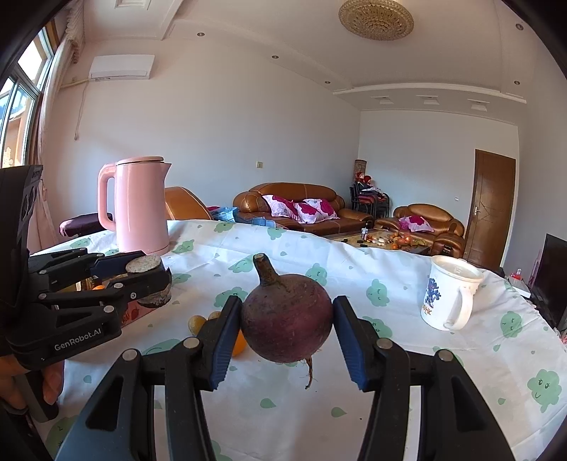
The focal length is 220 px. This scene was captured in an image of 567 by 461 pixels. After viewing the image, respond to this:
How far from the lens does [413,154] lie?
3428 mm

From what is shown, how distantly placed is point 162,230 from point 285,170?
119.14 inches

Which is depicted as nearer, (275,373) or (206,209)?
(275,373)

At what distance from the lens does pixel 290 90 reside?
2872 millimetres

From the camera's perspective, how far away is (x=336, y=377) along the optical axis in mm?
186

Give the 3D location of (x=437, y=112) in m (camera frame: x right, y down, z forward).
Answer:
(2.898, -2.521, 2.851)

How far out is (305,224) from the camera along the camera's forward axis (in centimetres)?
260.5

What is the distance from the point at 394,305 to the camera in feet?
1.06

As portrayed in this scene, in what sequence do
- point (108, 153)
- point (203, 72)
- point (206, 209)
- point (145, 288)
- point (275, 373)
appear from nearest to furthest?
1. point (145, 288)
2. point (275, 373)
3. point (206, 209)
4. point (108, 153)
5. point (203, 72)

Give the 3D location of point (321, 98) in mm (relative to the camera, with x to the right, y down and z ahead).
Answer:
(639, -2656, 3301)

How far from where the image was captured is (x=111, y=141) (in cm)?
158.7

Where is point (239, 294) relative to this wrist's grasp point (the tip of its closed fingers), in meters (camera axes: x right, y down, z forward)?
(-0.075, 0.042, 0.201)

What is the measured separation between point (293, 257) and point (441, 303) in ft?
0.96

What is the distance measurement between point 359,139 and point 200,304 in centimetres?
494.7

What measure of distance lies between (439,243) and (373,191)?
1.69 m

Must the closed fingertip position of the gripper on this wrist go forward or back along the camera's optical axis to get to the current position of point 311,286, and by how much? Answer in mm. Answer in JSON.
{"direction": "back", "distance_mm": 23}

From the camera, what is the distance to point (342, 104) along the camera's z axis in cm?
367.3

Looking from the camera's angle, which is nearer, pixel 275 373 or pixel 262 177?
pixel 275 373

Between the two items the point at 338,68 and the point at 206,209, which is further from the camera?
the point at 338,68

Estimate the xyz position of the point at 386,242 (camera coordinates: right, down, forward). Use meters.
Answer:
(0.928, -0.017, 1.862)

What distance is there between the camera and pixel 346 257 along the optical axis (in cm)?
41.6

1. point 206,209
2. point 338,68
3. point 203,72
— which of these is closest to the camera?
point 206,209

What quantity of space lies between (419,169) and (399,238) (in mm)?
2509

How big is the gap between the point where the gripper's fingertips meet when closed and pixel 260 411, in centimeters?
10.9

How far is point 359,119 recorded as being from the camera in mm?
4103

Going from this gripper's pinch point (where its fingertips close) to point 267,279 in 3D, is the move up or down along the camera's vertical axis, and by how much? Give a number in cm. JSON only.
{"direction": "up", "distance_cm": 1.9}

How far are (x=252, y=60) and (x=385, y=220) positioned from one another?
3211 millimetres
